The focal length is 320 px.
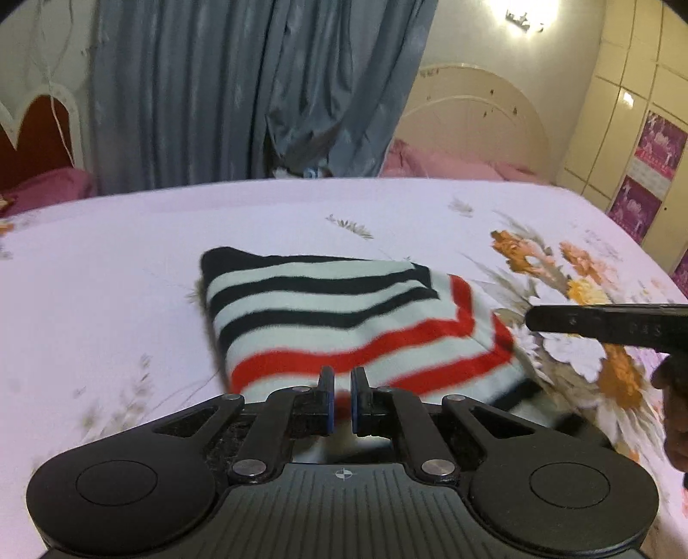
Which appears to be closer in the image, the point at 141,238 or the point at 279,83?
the point at 141,238

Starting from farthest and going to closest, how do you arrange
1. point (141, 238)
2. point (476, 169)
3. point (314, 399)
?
point (476, 169)
point (141, 238)
point (314, 399)

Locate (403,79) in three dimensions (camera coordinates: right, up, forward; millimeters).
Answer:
(262, 999, 1212)

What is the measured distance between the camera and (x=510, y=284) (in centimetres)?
39.9

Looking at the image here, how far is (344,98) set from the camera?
115.9 centimetres

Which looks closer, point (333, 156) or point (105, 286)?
point (105, 286)

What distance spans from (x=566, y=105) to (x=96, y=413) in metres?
2.98

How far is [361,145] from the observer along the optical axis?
1.38 meters

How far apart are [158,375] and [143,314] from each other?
0.07 m

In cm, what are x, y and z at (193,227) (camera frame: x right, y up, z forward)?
(-18.6, 8.7, 35.8)

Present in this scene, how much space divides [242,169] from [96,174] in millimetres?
700

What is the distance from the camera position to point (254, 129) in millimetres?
1236

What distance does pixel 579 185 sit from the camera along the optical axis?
83.19 inches

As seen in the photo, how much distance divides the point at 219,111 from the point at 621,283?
1468 mm

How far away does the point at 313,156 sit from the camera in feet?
4.43

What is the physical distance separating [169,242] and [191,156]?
113.4 cm

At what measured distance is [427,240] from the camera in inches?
17.08

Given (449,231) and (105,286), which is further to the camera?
(449,231)

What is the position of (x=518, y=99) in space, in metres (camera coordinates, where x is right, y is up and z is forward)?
(1.148, 1.327, 1.627)

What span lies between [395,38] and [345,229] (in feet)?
4.25

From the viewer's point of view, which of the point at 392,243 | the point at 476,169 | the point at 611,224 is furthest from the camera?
the point at 476,169

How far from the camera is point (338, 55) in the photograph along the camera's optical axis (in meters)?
1.07

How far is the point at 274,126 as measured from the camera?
124.0 centimetres
